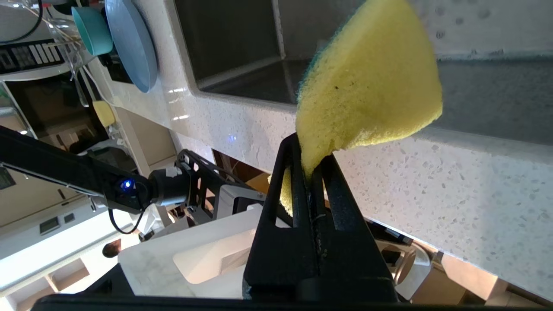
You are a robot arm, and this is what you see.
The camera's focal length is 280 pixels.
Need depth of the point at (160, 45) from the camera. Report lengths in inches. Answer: Around 20.3 inches.
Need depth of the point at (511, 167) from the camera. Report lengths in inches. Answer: Around 6.7 inches.
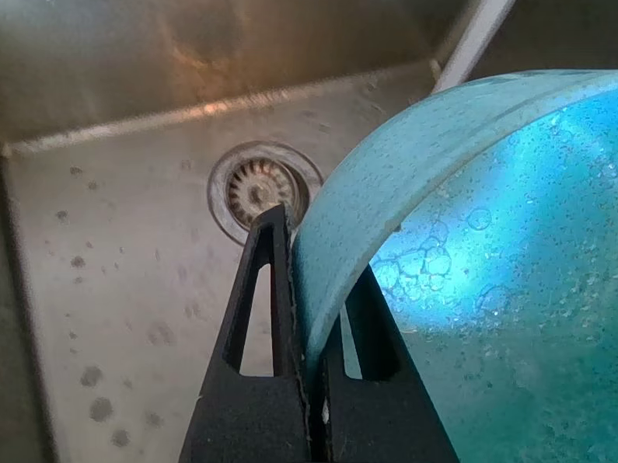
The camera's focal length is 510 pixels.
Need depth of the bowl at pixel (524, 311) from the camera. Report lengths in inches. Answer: Around 6.9 inches.
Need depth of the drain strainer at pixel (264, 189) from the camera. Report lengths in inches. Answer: Around 19.5 inches.
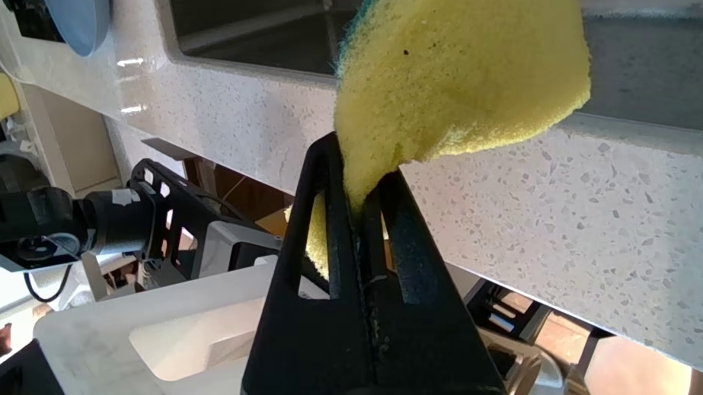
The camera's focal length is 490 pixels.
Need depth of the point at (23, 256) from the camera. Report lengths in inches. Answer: Around 21.3 inches.
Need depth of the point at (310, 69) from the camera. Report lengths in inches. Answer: Around 14.5 inches.
